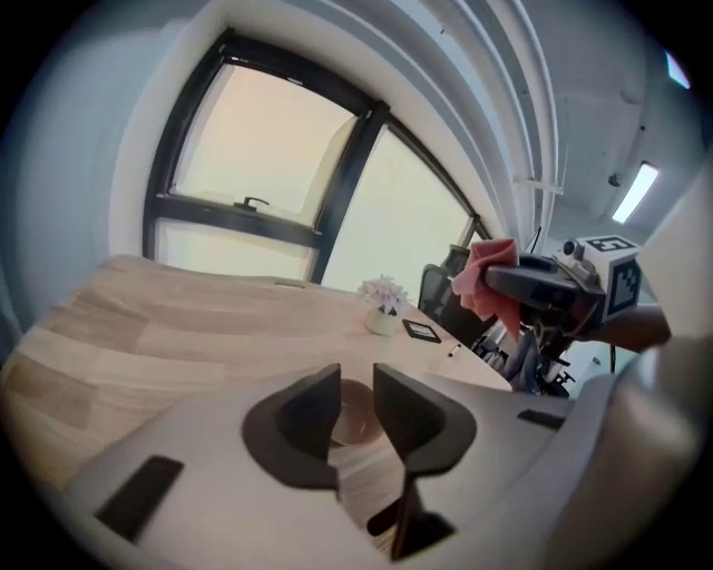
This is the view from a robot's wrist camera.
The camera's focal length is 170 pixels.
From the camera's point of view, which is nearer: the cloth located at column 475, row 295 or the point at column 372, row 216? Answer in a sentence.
The cloth located at column 475, row 295 is closer to the camera.
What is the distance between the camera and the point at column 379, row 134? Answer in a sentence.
That's 77.3 cm.
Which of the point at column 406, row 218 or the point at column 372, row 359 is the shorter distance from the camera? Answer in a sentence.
The nearer one is the point at column 372, row 359.
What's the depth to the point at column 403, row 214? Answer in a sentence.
It's roughly 118.6 cm from the lens.
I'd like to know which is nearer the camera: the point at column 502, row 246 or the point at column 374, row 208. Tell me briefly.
Looks like the point at column 502, row 246.
